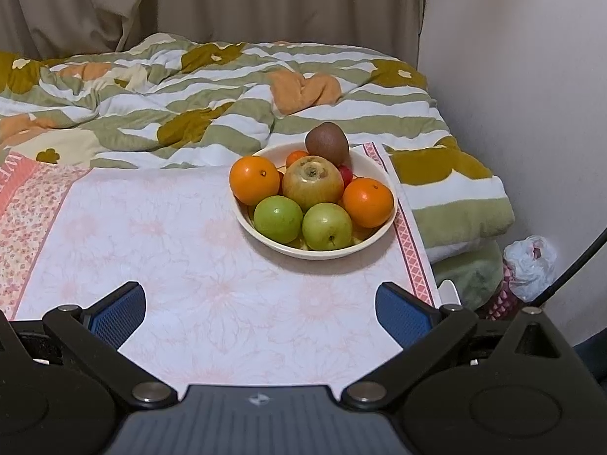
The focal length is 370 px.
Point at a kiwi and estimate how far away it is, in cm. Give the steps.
Position in the image: (327, 144)
Edge pixels: (307, 133), (349, 151)
Apparent size = √((349 - 307)² + (151 - 133)²) = 46 px
Real size ≈ 6.0 cm
Distance from the camera = focal length × real size / apparent size = 370 × 6.0 / 46 = 48.3 cm
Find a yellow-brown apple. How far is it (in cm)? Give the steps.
Position in the image: (313, 183)
Edge pixels: (282, 190), (340, 173)
Apparent size = √((340 - 282)² + (190 - 173)²) = 60 px
Real size ≈ 6.9 cm
Distance from the camera = focal length × real size / apparent size = 370 × 6.9 / 60 = 42.5 cm
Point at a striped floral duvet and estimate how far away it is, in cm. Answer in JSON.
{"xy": [154, 103], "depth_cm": 99.7}
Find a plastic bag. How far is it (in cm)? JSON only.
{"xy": [530, 257], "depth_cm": 66.3}
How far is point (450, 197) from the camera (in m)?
0.593
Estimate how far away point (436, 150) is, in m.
0.672
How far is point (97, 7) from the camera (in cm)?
120.7
